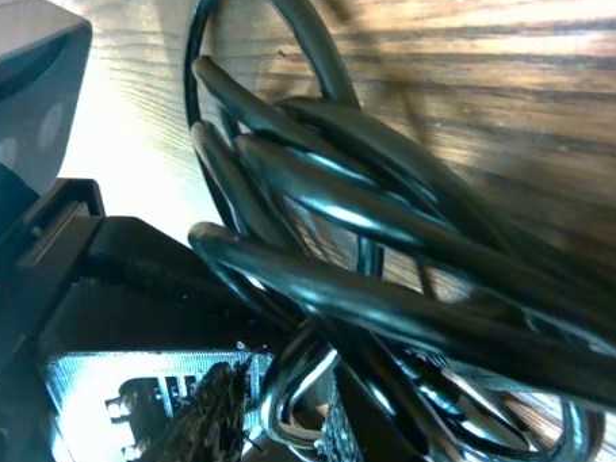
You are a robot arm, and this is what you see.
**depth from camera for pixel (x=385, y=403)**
~0.076m.

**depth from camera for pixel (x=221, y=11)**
~0.105m.

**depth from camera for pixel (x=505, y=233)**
~0.063m.

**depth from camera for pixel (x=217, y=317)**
~0.110m.

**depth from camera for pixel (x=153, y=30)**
~0.145m.

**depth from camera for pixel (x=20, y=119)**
~0.075m.

